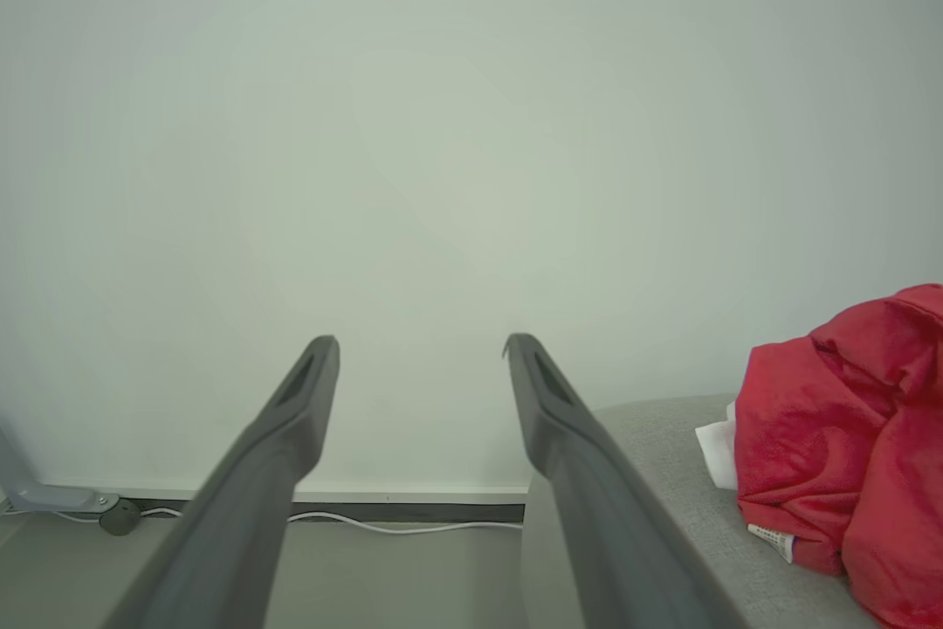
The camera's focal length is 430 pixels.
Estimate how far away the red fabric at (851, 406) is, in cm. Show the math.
Real size ≈ 13.1 cm
Edges: (851, 308), (851, 583)
Size in pixels = 583 - 308 = 275 px
Depth = focal length × real size / size in pixels = 430 × 13.1 / 275 = 20.5 cm
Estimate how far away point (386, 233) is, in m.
0.495
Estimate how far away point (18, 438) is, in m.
0.650
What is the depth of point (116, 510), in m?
0.647
